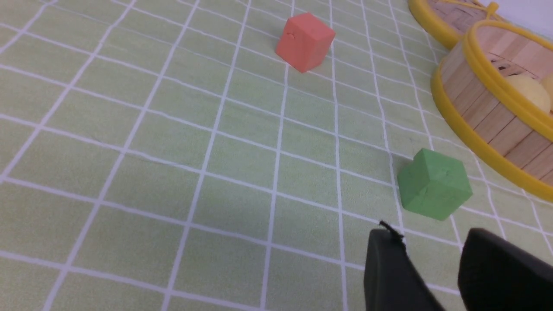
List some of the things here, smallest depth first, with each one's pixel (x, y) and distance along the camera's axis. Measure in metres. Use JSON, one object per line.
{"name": "green cube", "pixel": [435, 184], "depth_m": 0.272}
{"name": "red cube", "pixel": [304, 42], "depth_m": 0.347}
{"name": "beige round object", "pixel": [531, 89], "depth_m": 0.371}
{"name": "round wooden basket", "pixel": [470, 89], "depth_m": 0.379}
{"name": "round wooden basket", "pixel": [446, 21], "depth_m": 0.548}

